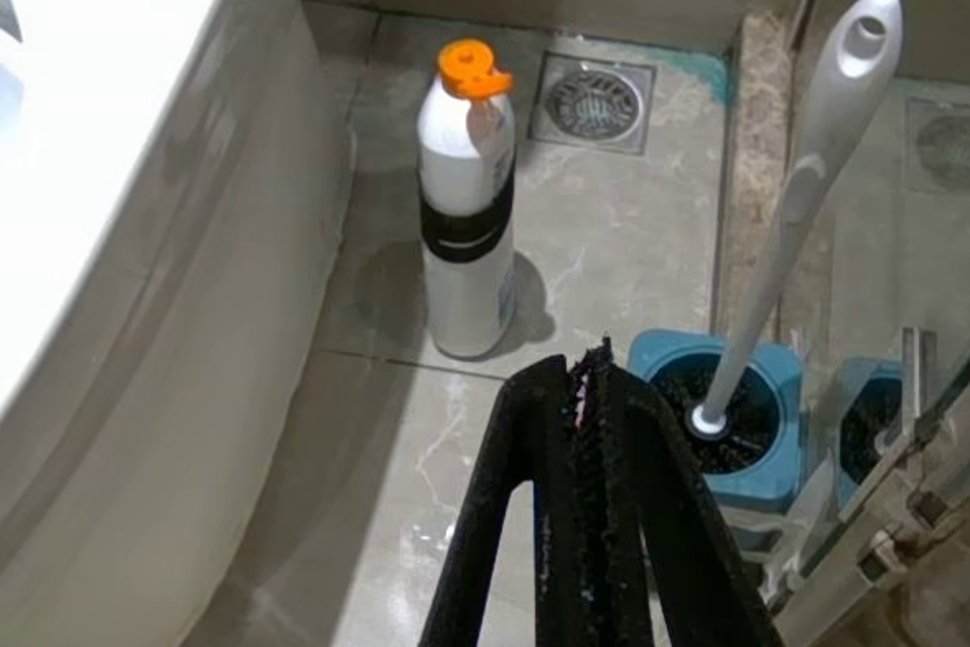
- true width of the cleaner at (468, 223) (centimeters): 6
- distance from camera to the floor drain at (596, 102) (centimeters): 90
